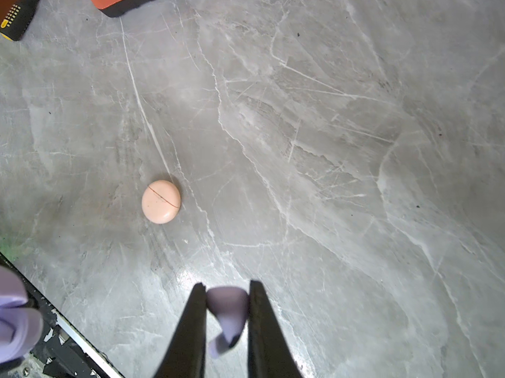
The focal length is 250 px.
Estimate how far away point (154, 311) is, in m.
0.304
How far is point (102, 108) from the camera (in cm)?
37.1
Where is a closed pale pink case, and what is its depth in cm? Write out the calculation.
Location: (160, 201)
Edges: (141, 201), (181, 201)
Apparent span = 181 - 141 = 40 px
Actual span ≈ 5.0 cm
Depth = focal length · actual span / apparent span = 250 · 5.0 / 40 = 31.2 cm
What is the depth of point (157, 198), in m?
0.303
